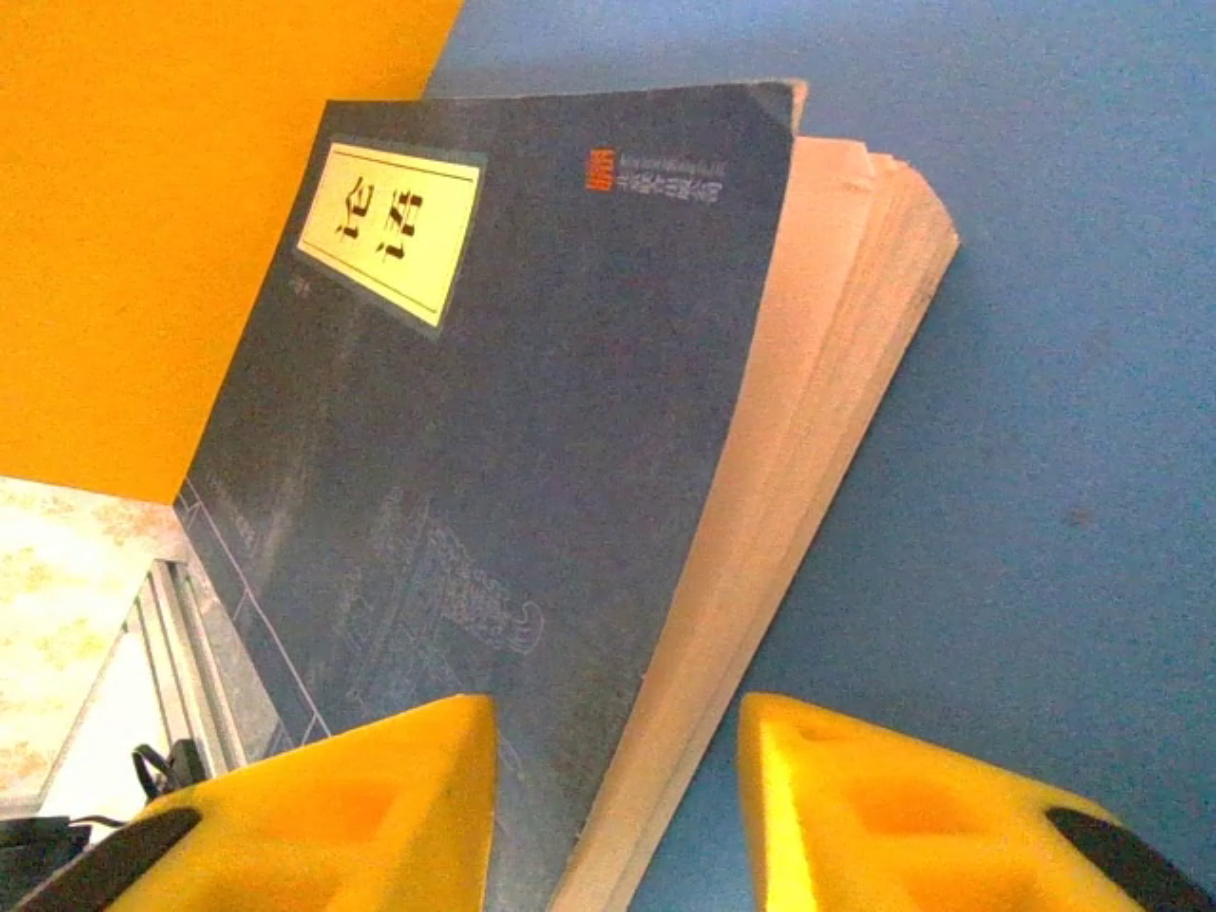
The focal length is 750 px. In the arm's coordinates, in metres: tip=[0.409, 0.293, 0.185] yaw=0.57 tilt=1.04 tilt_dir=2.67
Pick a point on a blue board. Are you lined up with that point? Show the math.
Blue board: pixel (1002, 599)
Where the gripper would land if lowered vertically: (618, 729)
Gap right in the image ≈ 0.042 m
Gap up in the image ≈ 0.014 m
Image right, in the arm's axes = (cos(yaw), sin(yaw)) = (cos(0.57), sin(0.57)) = (0.842, 0.540)
Image up, in the arm's axes = (-sin(yaw), cos(yaw)) = (-0.540, 0.842)
Move = gap right × image right + gap up × image up = 0.042 × (0.842, 0.540) + 0.014 × (-0.540, 0.842) = (0.028, 0.034) m
Target = tip + move = (0.409, 0.293) + (0.028, 0.034) = (0.437, 0.327) m
Length of the move = √(0.028² + 0.034²) = 0.044 m
Lined up (within 0.02 m)? 0.044 ≥ 0.02, so no
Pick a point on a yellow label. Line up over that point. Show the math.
Yellow label: pixel (390, 213)
Where the gripper would land if lowered vertically: (618, 729)
Gap right in the image ≈ -0.059 m
Gap up in the image ≈ 0.108 m
Image right, in the arm's axes = (cos(yaw), sin(yaw)) = (cos(0.57), sin(0.57)) = (0.842, 0.540)
Image up, in the arm's axes = (-sin(yaw), cos(yaw)) = (-0.540, 0.842)
Move = gap right × image right + gap up × image up = -0.059 × (0.842, 0.540) + 0.108 × (-0.540, 0.842) = (-0.108, 0.059) m
Target = tip + move = (0.409, 0.293) + (-0.108, 0.059) = (0.301, 0.352) m
Length of the move = √((-0.108)² + 0.059²) = 0.123 m
Lined up to begin with (within 0.02 m)? 0.123 ≥ 0.02, so no
